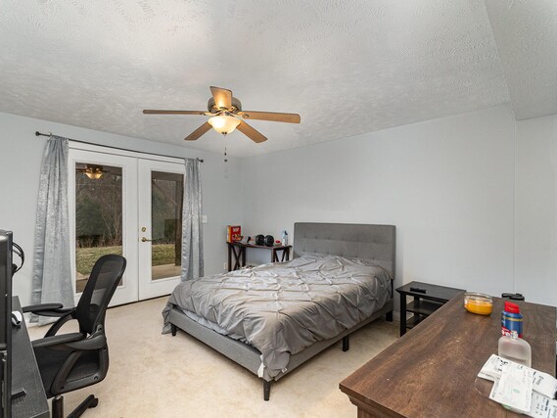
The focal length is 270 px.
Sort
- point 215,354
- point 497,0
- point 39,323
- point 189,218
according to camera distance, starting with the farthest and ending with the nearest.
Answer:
1. point 189,218
2. point 39,323
3. point 215,354
4. point 497,0

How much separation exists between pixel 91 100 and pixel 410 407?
348cm

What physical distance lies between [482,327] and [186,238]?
417 cm

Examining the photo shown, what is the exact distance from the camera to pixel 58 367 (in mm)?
1580

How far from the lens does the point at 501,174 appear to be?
295cm

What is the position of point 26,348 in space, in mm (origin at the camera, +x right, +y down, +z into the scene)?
(-1129, 623, 1184)

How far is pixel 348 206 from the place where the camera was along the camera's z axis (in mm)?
4139

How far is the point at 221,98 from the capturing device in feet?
6.46

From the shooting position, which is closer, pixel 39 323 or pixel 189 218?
pixel 39 323

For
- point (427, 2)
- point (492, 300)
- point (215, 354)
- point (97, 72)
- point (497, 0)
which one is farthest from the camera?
point (215, 354)

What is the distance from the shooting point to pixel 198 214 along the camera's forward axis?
4.82 metres

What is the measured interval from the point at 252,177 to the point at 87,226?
294cm

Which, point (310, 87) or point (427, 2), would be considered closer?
point (427, 2)

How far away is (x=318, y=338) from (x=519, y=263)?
217 centimetres

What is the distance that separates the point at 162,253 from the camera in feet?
15.0

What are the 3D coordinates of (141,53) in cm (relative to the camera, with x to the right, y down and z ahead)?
(-101, -114, 197)

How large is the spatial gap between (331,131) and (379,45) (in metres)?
1.98

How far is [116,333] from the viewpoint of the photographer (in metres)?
3.12

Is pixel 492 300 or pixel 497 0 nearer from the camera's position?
pixel 497 0

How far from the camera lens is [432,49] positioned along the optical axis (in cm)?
198

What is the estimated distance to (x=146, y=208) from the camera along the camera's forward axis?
14.1 feet

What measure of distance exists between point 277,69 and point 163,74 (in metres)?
0.95

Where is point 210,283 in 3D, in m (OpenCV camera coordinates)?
(-0.74, 0.80, 2.93)
